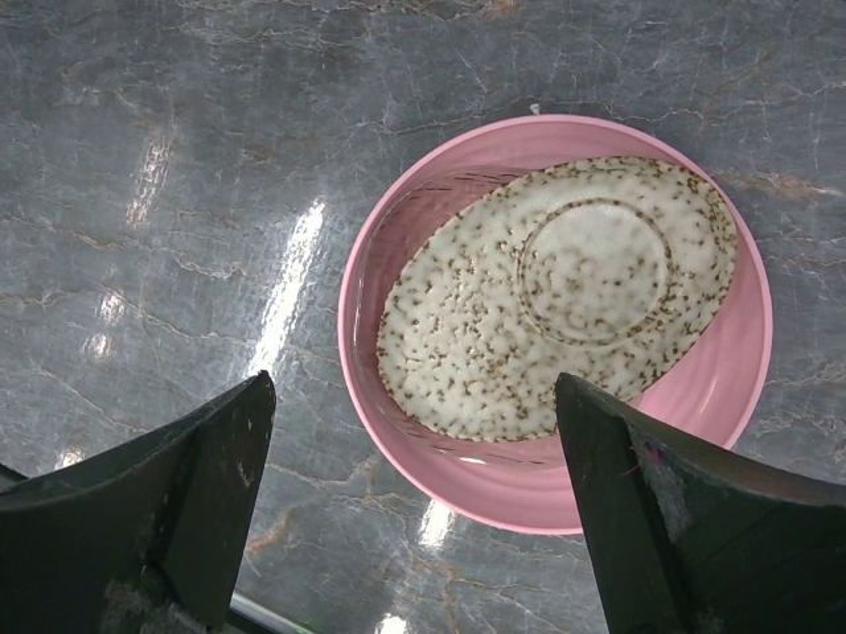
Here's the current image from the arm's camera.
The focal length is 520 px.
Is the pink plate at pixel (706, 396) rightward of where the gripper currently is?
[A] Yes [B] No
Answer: A
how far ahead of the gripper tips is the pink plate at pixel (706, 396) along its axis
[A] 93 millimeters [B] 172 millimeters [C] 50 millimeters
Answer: C
